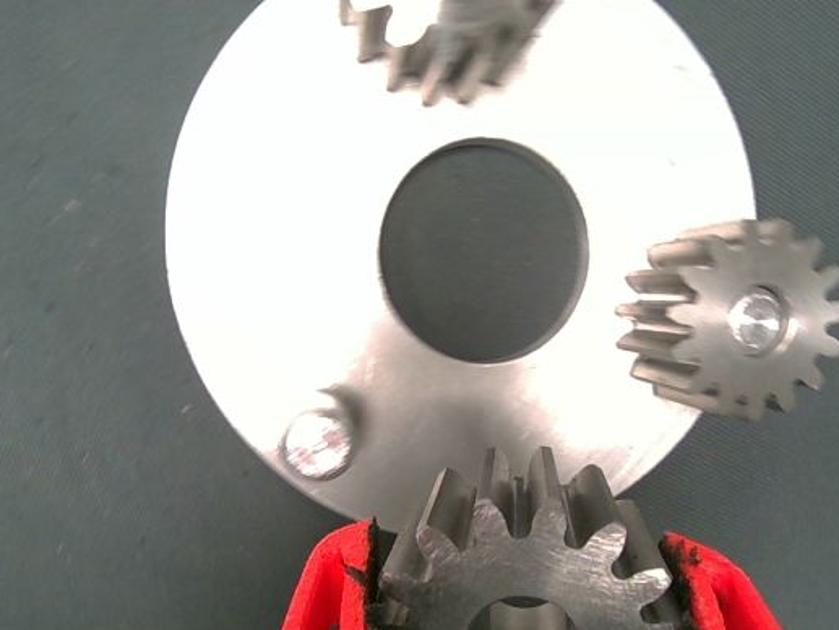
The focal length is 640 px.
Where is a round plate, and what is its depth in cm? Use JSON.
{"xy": [299, 146], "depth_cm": 13.8}
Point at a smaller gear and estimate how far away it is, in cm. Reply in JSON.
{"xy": [456, 47], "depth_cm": 12.2}
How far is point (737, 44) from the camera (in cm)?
16.0
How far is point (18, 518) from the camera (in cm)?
14.6
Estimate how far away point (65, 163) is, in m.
0.136
